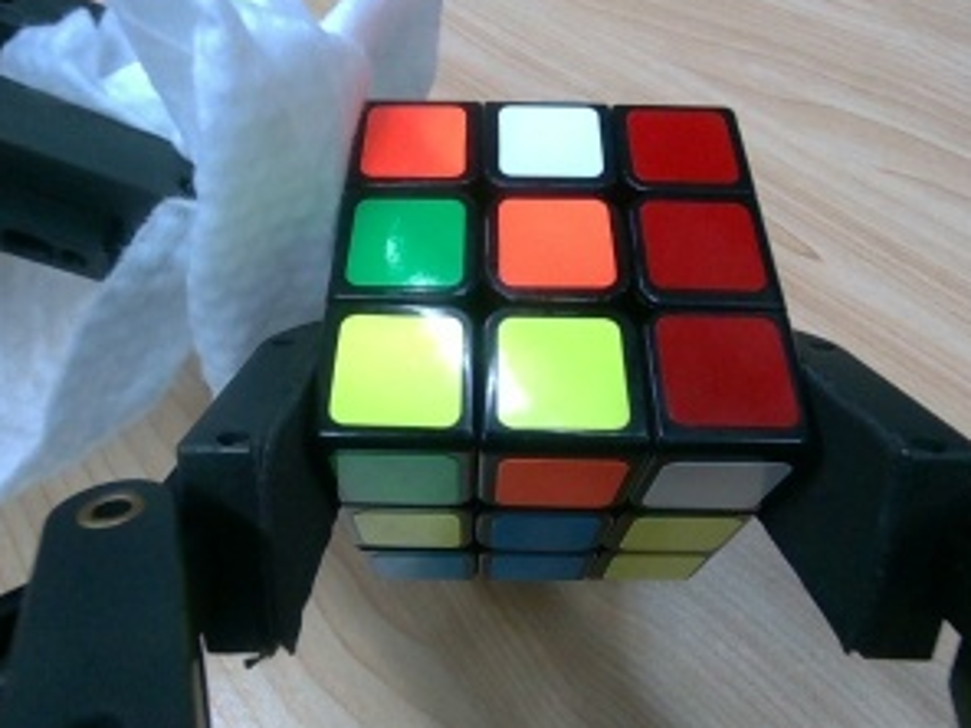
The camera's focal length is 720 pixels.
> Work out how far the puzzle cube is from the camera's viewpoint. Tell me briefly.
It's 0.077m away.
> Would the puzzle cube make it through a 0.1m-wide passage? Return a boolean.
true
> How far away does the wipe sit from the point where this was shot? Tell me briefly.
Depth: 0.088m.
> Estimate, in the real 3D scene, the distance from the puzzle cube @ (549, 280) to the wipe @ (260, 168). Tell me briefly.
Estimated: 0.039m.
